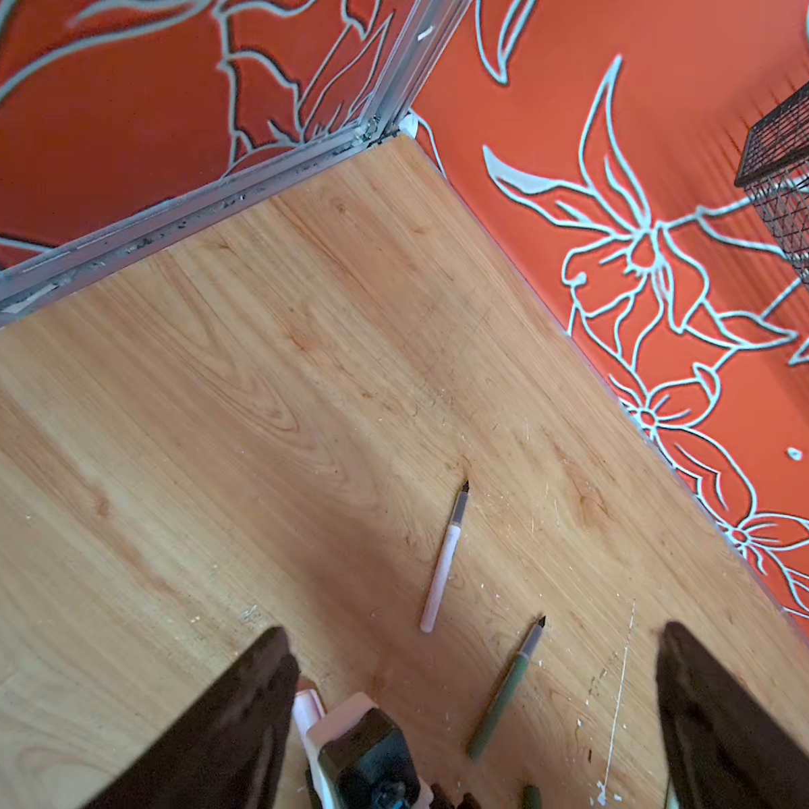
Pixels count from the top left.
Q: in the picture, is the green pen at (503,693) down or up relative to the pink pen at (444,567)?
(A) up (B) down
A: (B) down
Q: The pink pen at (444,567) left of the hand?
(A) Yes (B) No
A: (A) Yes
Q: Along the image's horizontal axis, which side of the green pen at (503,693) do the jaws fall on?
(A) right (B) left
A: (B) left
